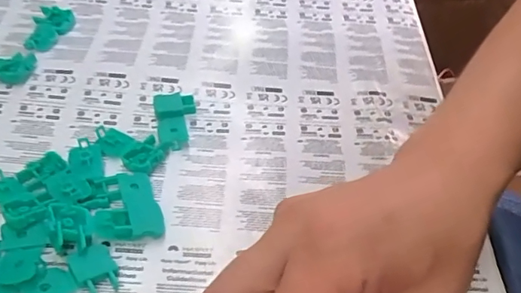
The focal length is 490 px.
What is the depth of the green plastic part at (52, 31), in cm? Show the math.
Edges: (25, 47), (72, 10)
Real span ≈ 4.2 cm
Apparent span = √((72 - 25)² + (47 - 10)²) = 60 px
Distance = focal length × real span / apparent span = 490 × 4.2 / 60 = 34.3 cm
